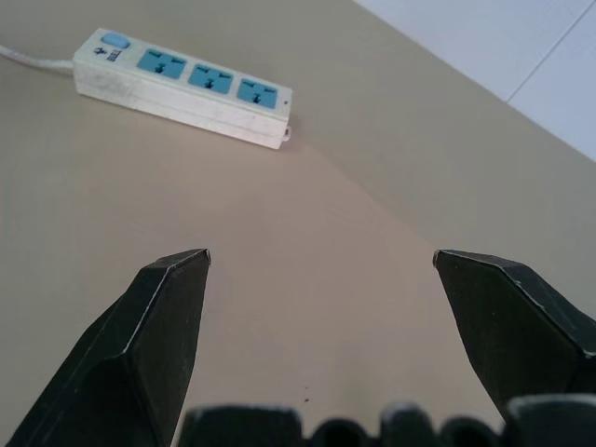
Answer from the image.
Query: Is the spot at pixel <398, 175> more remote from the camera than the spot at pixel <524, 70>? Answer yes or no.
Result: no
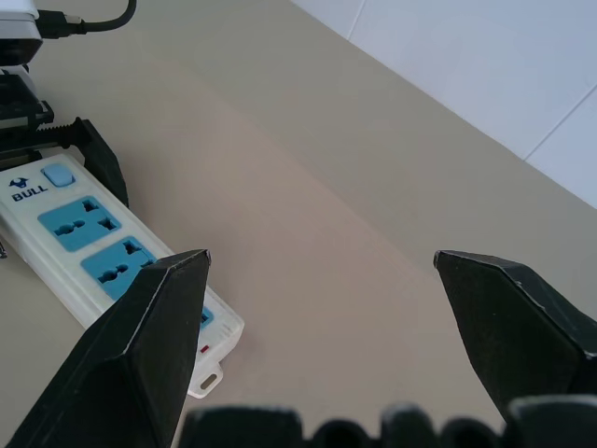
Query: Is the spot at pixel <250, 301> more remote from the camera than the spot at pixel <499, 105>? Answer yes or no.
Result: no
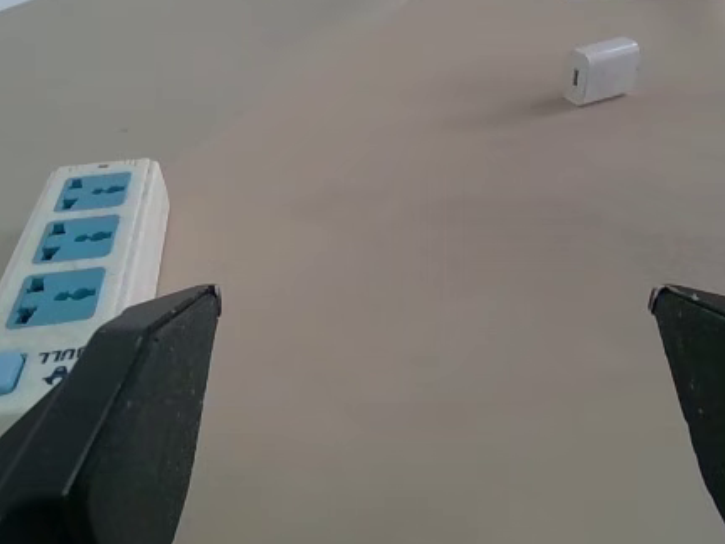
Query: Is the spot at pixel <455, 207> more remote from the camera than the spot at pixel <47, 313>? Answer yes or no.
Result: yes
